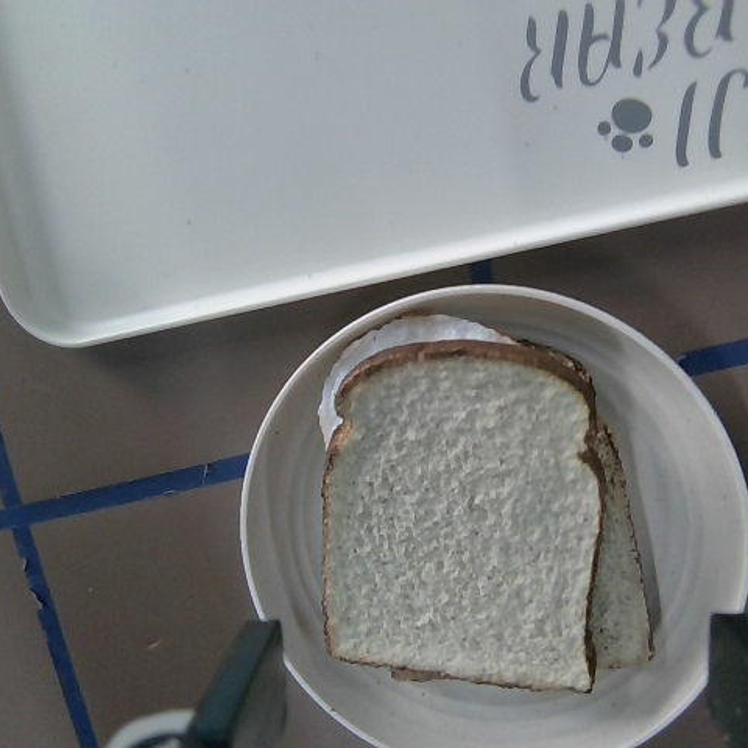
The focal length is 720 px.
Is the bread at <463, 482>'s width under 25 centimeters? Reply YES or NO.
YES

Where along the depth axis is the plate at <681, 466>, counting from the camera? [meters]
about 0.278 meters

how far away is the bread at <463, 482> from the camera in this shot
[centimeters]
about 26.0 centimeters

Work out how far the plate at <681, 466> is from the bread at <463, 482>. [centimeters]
about 8.7 centimeters

